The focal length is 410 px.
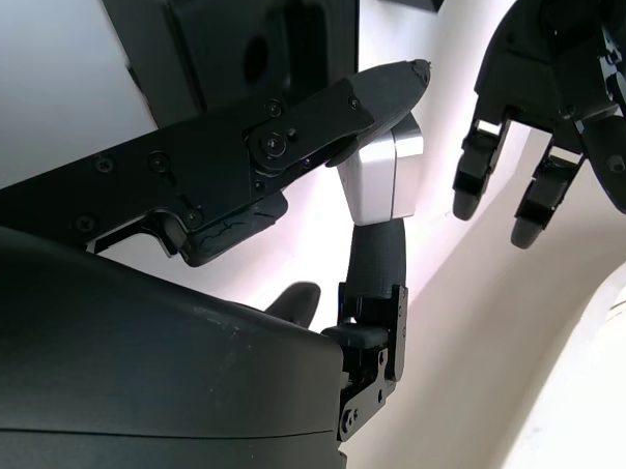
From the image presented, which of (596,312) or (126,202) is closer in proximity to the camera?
(126,202)

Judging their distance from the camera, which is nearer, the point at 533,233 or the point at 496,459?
the point at 533,233

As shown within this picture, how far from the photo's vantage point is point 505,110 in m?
0.265

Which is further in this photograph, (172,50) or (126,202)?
(172,50)

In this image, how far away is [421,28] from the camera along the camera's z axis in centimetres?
29.3

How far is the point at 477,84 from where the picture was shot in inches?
10.31

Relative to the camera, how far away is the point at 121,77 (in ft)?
0.488

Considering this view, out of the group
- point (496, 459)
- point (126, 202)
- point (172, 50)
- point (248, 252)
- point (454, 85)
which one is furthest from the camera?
point (496, 459)

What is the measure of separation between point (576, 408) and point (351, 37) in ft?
3.126

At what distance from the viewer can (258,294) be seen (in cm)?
30.6

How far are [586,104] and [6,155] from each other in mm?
245

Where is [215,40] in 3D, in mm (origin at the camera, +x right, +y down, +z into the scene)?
(-30, -59, 125)

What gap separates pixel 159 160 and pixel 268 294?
24.8 cm

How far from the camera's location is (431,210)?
549mm

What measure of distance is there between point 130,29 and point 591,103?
204mm

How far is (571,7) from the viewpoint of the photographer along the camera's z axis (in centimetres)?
20.5

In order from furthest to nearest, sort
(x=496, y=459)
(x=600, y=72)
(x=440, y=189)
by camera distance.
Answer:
(x=496, y=459), (x=440, y=189), (x=600, y=72)

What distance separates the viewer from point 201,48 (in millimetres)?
122

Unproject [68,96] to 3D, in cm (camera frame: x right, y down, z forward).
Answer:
(-8.3, -4.7, 13.8)

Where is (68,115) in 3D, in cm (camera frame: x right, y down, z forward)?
(-8.5, -4.1, 14.1)

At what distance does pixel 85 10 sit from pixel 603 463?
1.073 m

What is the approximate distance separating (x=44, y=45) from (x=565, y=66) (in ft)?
0.743

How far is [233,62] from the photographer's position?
0.441 feet
